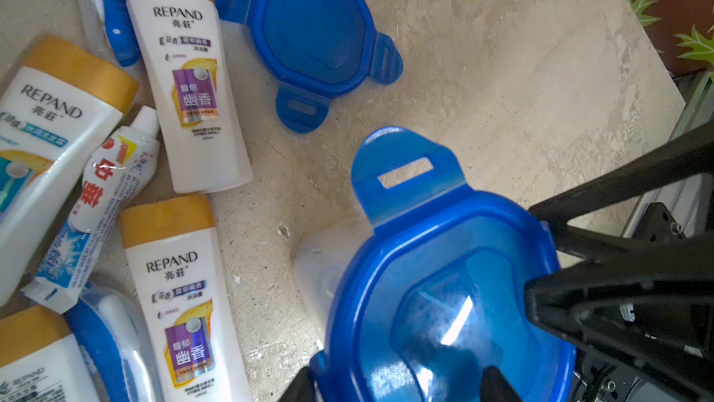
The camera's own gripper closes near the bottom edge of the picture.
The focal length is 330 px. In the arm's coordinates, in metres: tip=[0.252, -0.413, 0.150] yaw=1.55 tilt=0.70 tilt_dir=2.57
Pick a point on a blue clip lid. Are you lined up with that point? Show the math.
Blue clip lid: pixel (428, 317)
Spot straight below the gripper: (398, 388)
Error right in the image ≈ 0.009 m
Error up in the image ≈ 0.018 m
Image right, in the arm's axes = (cos(yaw), sin(yaw)) = (cos(1.55), sin(1.55)) = (0.021, 1.000)
Image up, in the arm's axes = (-sin(yaw), cos(yaw)) = (-1.000, 0.021)
Move = error right · image right + error up · image up = 0.009 · (0.021, 1.000) + 0.018 · (-1.000, 0.021) = (-0.018, 0.009) m
Target = tip + move = (0.252, -0.413) + (-0.018, 0.009) = (0.234, -0.404) m
Distance to move = √((-0.018)² + 0.009²) = 0.02012 m
Lined up (within 0.02 m)? 0.02012 ≥ 0.02, so no
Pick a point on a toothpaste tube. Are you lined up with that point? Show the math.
Toothpaste tube: pixel (120, 166)
Spot straight below the gripper: (398, 388)
Error right in the image ≈ -0.104 m
Error up in the image ≈ 0.076 m
Image right, in the arm's axes = (cos(yaw), sin(yaw)) = (cos(1.55), sin(1.55)) = (0.021, 1.000)
Image up, in the arm's axes = (-sin(yaw), cos(yaw)) = (-1.000, 0.021)
Move = error right · image right + error up · image up = -0.104 · (0.021, 1.000) + 0.076 · (-1.000, 0.021) = (-0.078, -0.102) m
Target = tip + move = (0.252, -0.413) + (-0.078, -0.102) = (0.174, -0.515) m
Distance to move = √((-0.078)² + (-0.102)²) = 0.128 m
Lined up (within 0.02 m)? 0.128 ≥ 0.02, so no
